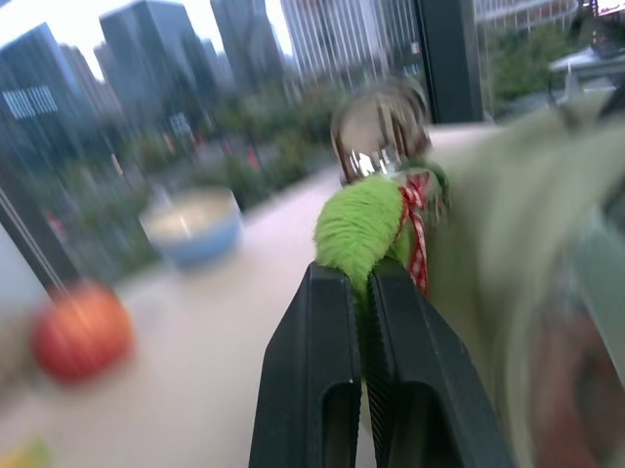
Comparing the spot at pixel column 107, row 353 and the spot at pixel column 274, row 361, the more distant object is the spot at pixel column 107, row 353.
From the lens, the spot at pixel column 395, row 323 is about 0.067 m away.
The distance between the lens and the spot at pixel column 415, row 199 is 0.110 m.
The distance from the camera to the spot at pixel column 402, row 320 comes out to 0.068 m.
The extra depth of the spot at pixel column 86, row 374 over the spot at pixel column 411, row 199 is 0.244 m.
